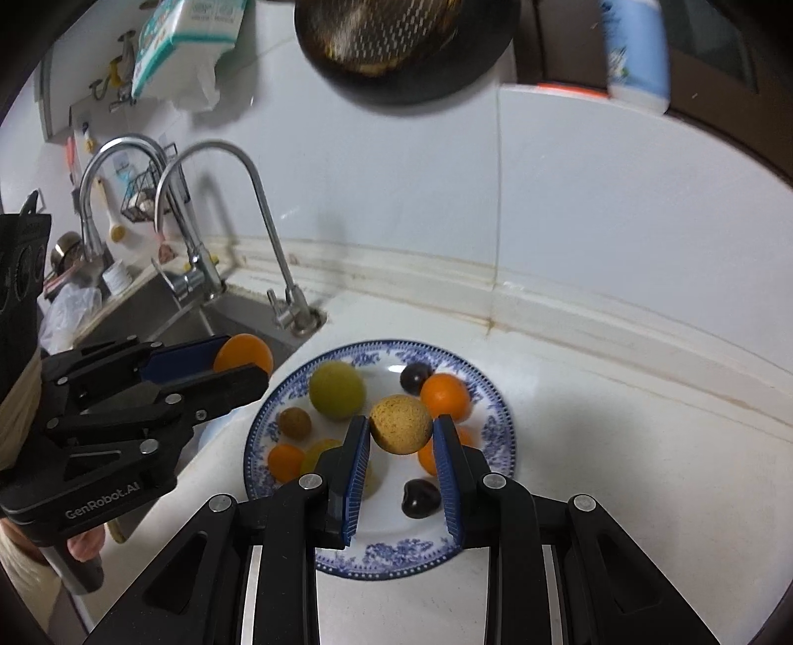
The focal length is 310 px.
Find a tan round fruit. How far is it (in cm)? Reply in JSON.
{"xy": [400, 419], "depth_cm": 11.2}
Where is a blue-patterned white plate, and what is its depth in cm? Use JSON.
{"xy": [392, 545], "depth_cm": 16.5}
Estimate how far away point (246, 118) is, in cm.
31.3
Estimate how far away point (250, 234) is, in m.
0.49
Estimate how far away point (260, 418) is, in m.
0.25
